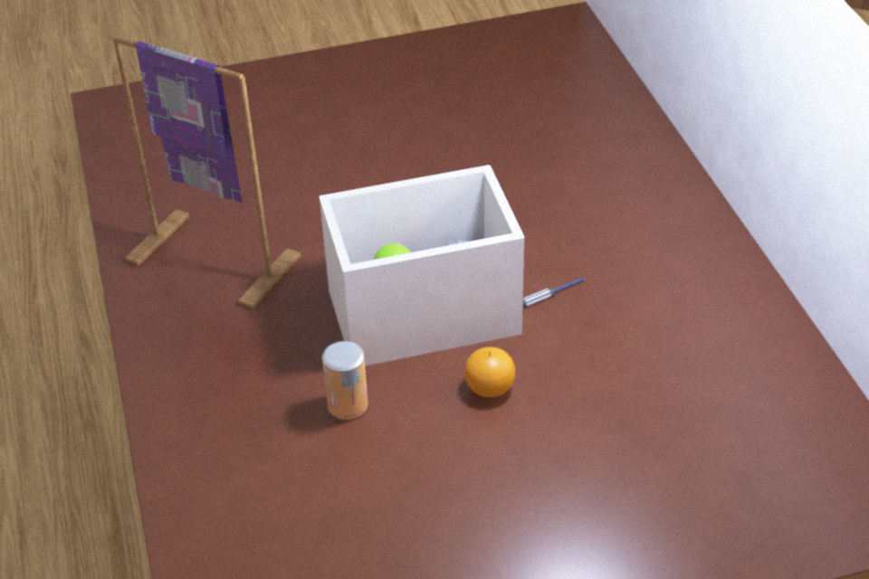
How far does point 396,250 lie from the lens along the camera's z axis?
7.824 ft

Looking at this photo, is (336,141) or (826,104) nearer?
(826,104)

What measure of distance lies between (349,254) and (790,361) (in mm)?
776

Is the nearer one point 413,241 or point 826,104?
point 826,104

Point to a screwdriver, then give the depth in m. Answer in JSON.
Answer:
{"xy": [544, 294], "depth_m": 2.486}

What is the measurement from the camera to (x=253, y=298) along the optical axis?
2.501 meters

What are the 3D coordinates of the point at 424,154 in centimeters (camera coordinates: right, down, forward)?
(-1.9, -27.1, 282.0)

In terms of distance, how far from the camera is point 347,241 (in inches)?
96.07

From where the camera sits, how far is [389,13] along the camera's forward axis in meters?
4.766

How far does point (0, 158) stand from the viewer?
4.217 meters

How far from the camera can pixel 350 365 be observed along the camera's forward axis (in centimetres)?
221.8

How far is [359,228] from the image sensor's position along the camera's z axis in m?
2.429

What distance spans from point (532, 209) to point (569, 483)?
67.4cm

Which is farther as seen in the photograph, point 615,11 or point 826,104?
point 615,11

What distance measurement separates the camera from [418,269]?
227.1cm

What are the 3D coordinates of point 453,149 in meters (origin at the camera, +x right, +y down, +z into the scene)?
(0.037, -0.281, 2.828)

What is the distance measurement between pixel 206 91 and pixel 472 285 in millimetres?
540

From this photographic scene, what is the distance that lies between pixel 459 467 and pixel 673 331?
47.8cm
